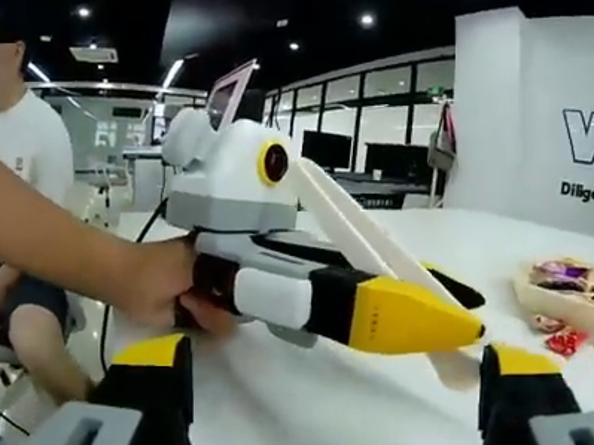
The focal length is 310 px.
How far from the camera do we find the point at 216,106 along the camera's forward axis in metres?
0.859

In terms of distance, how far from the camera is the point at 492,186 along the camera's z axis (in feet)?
7.143

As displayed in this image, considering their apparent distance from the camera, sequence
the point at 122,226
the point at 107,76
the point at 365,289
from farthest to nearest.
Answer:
the point at 107,76 → the point at 122,226 → the point at 365,289

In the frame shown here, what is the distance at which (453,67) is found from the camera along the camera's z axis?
300.2cm

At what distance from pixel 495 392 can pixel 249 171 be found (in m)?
0.148

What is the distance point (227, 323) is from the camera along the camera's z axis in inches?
7.52

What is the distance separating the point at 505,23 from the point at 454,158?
1371 millimetres

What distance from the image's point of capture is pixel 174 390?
77 mm

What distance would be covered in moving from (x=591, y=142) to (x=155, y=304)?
2.814 meters

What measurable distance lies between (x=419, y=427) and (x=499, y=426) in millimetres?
93

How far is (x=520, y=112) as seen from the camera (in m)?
1.897

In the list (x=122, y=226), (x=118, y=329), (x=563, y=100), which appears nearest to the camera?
(x=118, y=329)

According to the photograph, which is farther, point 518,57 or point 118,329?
point 518,57

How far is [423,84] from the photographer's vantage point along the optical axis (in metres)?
3.377

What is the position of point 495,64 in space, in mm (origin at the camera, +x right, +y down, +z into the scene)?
(1649, -1330, 2012)

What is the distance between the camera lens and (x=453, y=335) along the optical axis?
0.318 ft

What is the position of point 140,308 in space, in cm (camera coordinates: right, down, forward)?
(-10.4, 5.8, 18.4)

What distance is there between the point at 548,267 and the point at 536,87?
2659 millimetres

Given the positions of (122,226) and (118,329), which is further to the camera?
(122,226)

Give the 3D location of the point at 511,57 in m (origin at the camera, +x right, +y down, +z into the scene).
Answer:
(1.743, -1.360, 1.871)

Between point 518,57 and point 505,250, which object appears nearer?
point 505,250

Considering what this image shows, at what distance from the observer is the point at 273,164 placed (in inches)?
6.87

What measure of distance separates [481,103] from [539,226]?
189.4cm
